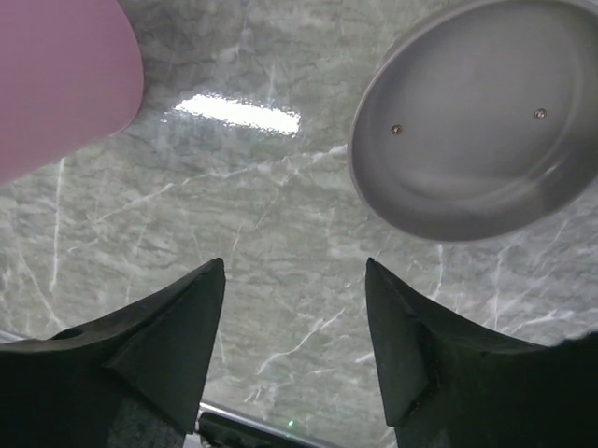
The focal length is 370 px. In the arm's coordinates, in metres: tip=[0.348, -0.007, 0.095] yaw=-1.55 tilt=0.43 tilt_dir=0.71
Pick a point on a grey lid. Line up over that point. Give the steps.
Grey lid: at (481, 122)
Going straight down, the gripper lands at: (337, 182)
Gap right in the picture ≈ 0.071 m
Gap up in the picture ≈ 0.042 m
Picture right, in the arm's axes = (cos(yaw), sin(yaw)) = (cos(-1.55), sin(-1.55)) = (0.021, -1.000)
Picture up, in the arm's axes = (-sin(yaw), cos(yaw)) = (1.000, 0.021)
Move = gap right * picture right + gap up * picture up = 0.071 * (0.021, -1.000) + 0.042 * (1.000, 0.021) = (0.043, -0.070) m
Goal = tip + move = (0.348, -0.007) + (0.043, -0.070) = (0.391, -0.077) m
Distance to move = sqrt(0.043^2 + (-0.070)^2) = 0.082 m
Lined up already (within 0.02 m)? 0.082 >= 0.02, so no
